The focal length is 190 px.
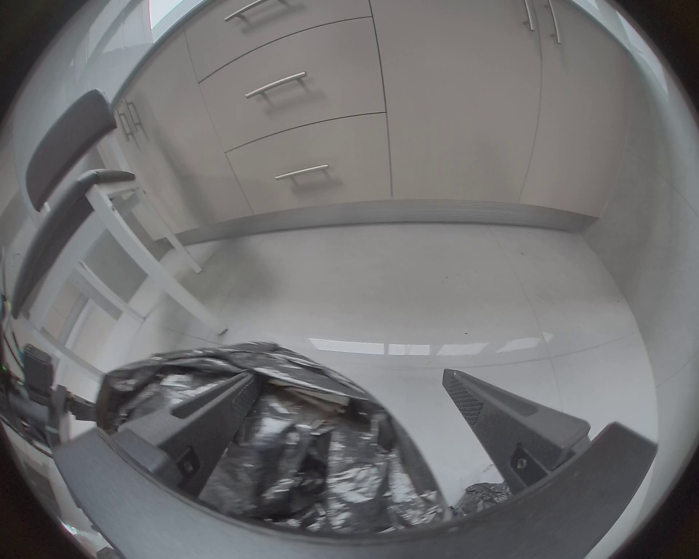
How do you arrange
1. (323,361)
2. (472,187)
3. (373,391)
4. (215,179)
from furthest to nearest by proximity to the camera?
(215,179) → (472,187) → (323,361) → (373,391)

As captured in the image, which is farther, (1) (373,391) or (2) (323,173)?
(2) (323,173)

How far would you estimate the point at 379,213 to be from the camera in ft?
1.910

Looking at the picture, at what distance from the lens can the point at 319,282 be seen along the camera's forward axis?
0.485 metres

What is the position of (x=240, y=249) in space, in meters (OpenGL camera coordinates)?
(-0.428, 0.123, -0.677)

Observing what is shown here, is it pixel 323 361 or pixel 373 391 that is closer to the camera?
pixel 373 391

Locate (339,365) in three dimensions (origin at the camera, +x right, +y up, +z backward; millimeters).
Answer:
(-17, -159, -335)

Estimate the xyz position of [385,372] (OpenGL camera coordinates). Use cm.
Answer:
(6.5, -16.3, -31.3)

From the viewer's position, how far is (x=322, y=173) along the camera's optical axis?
46.1 centimetres

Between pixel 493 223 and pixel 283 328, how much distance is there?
0.718 metres

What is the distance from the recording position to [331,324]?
39.7 cm

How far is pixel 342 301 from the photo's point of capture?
0.432 m

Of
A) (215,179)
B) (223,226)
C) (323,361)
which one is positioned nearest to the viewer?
(323,361)

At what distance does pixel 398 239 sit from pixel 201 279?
71.4 cm

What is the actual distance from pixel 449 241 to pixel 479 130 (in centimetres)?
30.5

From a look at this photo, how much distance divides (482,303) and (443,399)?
22.4 centimetres

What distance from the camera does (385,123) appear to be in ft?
1.132

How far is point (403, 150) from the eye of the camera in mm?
387

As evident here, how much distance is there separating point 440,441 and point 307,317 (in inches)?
13.76

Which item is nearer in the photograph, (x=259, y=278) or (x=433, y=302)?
(x=433, y=302)

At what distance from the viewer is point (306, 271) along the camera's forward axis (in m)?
0.522

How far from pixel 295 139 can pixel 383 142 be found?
216 millimetres

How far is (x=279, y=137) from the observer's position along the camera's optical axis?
0.394 meters
